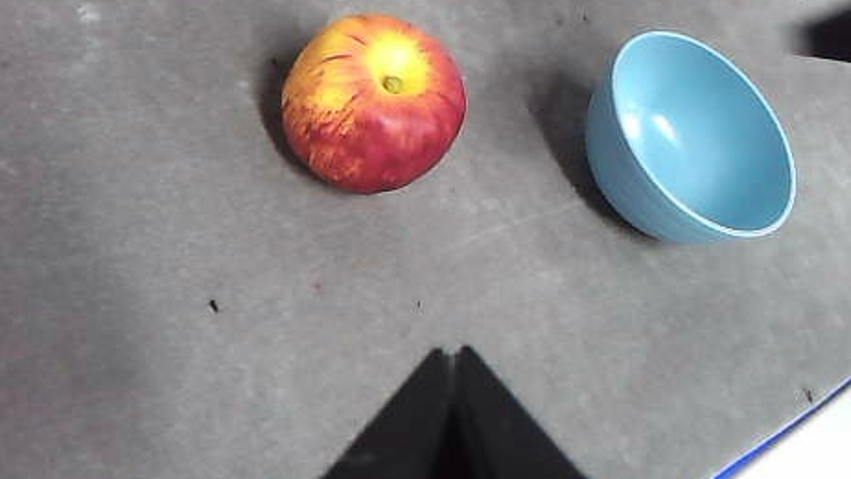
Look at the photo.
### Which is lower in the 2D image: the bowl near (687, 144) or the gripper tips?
The gripper tips

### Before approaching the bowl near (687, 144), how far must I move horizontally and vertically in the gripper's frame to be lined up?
135 mm right, 87 mm down

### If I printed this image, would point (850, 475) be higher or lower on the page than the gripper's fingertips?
Lower

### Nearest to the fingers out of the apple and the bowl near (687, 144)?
The apple

